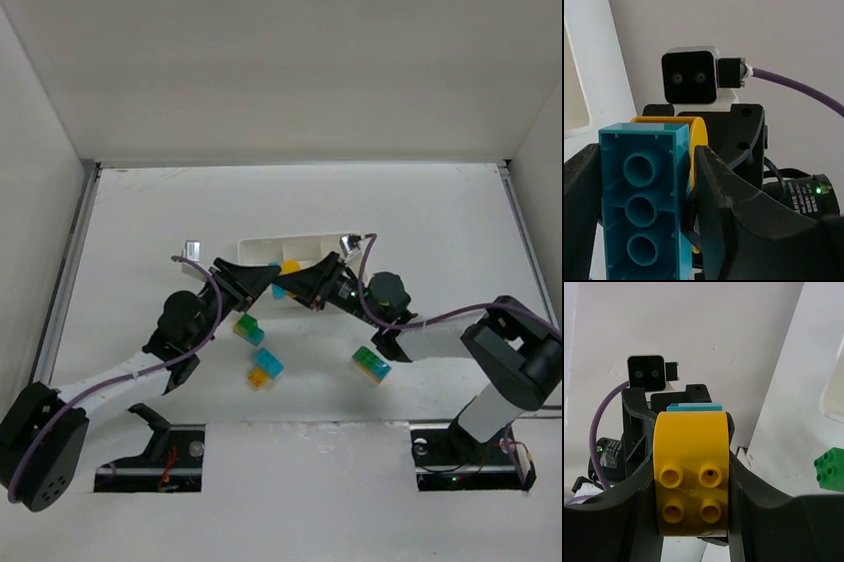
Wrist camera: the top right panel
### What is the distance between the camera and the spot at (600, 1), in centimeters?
~72.7 cm

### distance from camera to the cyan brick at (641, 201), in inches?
~5.6 in

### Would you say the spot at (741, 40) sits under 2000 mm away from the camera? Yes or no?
Yes

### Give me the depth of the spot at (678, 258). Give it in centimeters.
~14.0 cm

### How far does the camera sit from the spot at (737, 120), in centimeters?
~23.4 cm

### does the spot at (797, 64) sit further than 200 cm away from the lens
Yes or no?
No

